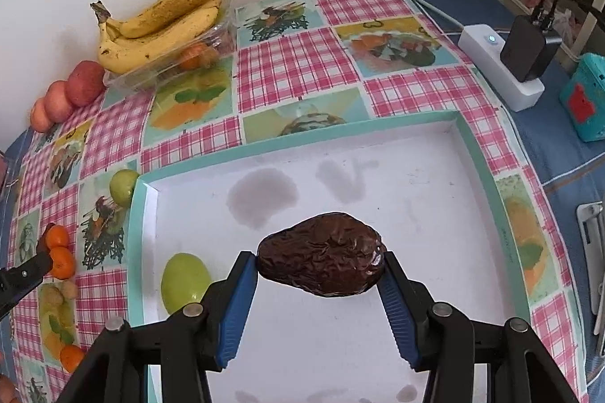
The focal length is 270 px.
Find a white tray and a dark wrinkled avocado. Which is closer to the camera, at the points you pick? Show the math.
White tray: at (319, 376), depth ~ 15.8 cm
Dark wrinkled avocado: at (331, 254), depth ~ 9.6 cm
Comparison: 9.6 < 15.8
Closer: dark wrinkled avocado
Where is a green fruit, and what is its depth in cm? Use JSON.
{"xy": [185, 278], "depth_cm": 16.4}
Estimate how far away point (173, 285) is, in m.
0.162
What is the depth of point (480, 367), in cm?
14.1
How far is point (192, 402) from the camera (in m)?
0.040
